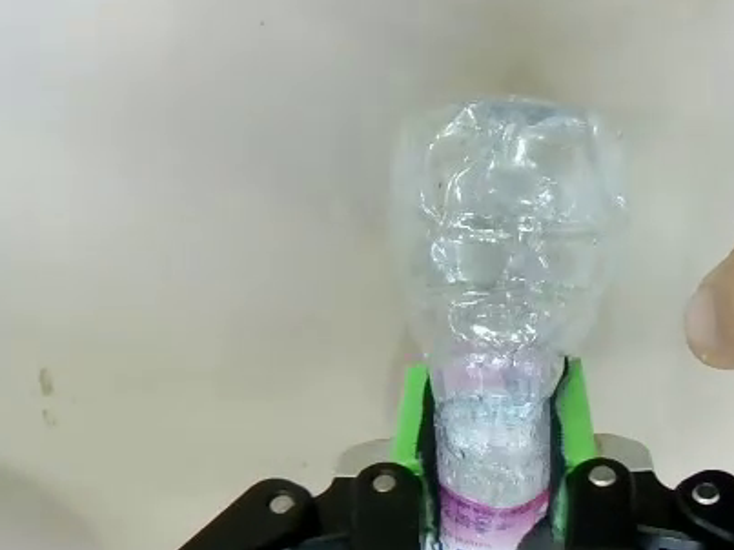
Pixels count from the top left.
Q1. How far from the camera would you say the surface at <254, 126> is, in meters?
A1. 0.158 m

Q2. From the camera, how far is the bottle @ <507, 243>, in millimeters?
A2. 127 mm

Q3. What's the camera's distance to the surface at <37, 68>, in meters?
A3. 0.155 m

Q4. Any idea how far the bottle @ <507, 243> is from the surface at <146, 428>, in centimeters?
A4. 12.8 cm

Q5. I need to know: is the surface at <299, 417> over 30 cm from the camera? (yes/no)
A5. No

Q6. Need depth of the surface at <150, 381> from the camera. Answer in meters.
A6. 0.187 m

